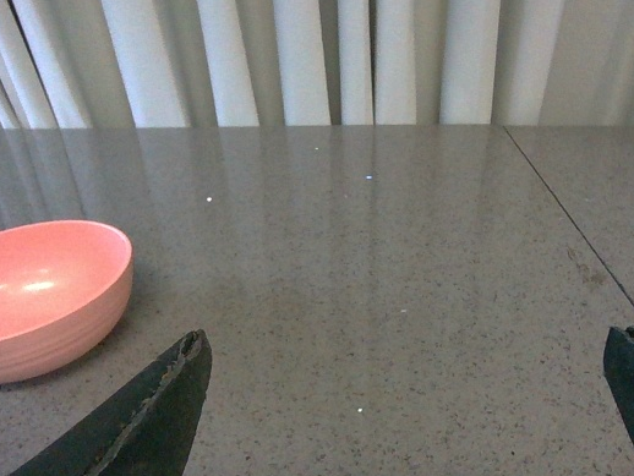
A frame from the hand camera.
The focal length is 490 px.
[request] Relative to my fingertips, how far to the side is the bowl located at <47, 286>? Answer in millimeters.
[reply] left 236 mm
